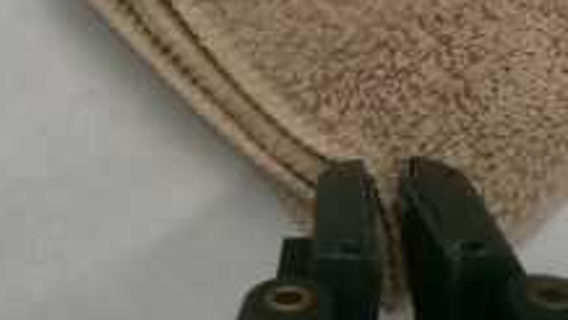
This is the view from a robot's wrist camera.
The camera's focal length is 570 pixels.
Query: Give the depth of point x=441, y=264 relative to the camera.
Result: approximately 7.4cm
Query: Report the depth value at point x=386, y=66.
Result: approximately 11.4cm
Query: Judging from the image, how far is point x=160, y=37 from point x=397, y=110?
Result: approximately 4.7cm
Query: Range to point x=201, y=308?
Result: approximately 10.6cm
